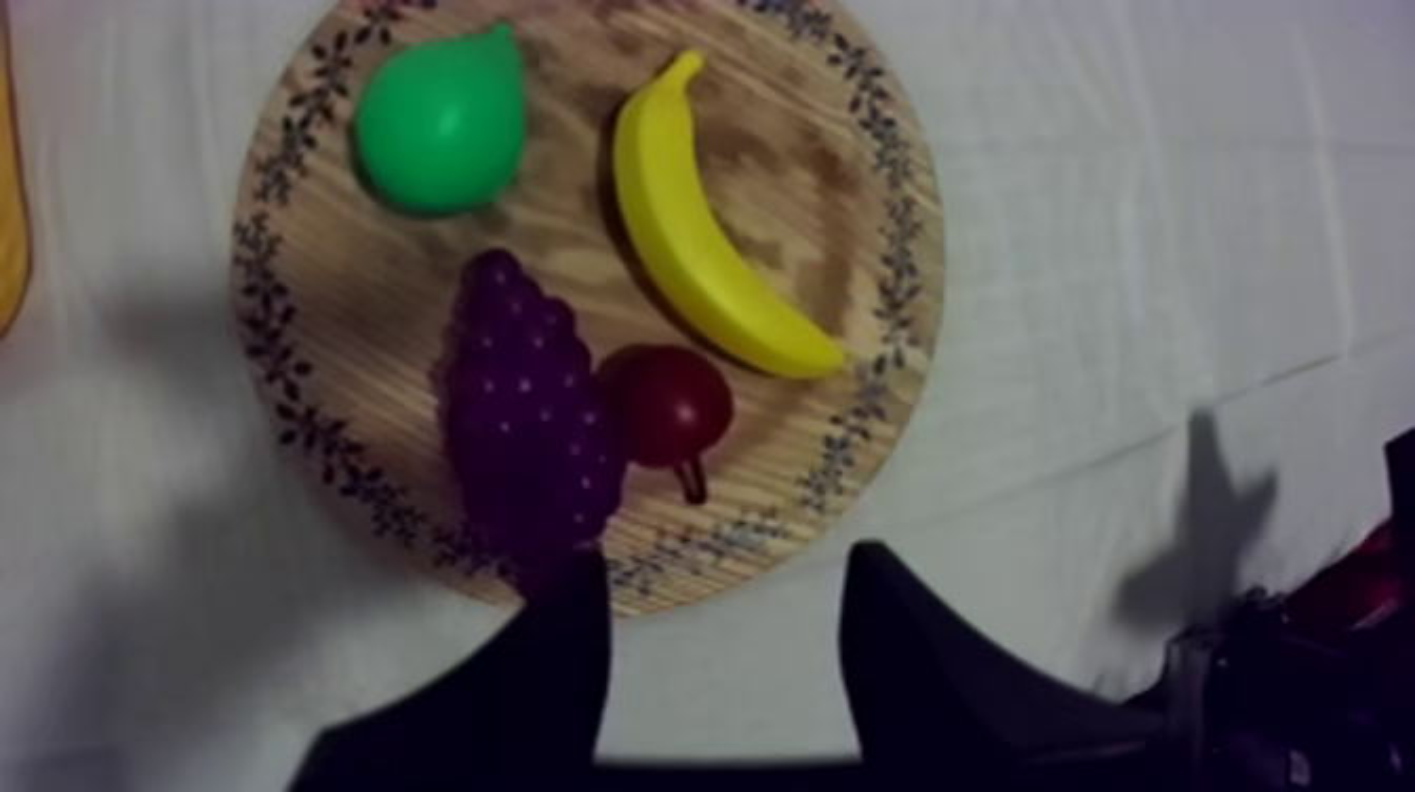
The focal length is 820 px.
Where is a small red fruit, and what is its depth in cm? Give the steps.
Pixel: (666, 405)
Opposite edges: (631, 461), (704, 358)
Size in the image = √((704 - 631)² + (461 - 358)²) = 126 px
True size ≈ 5.0 cm
Depth = focal length × true size / size in the image = 820 × 5.0 / 126 = 32.5 cm
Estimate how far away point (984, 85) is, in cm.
39.9
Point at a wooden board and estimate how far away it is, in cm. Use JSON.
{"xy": [563, 239], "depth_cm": 34.4}
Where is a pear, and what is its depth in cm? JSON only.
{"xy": [441, 129], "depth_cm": 27.2}
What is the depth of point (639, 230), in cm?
32.5
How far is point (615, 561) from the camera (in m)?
0.347
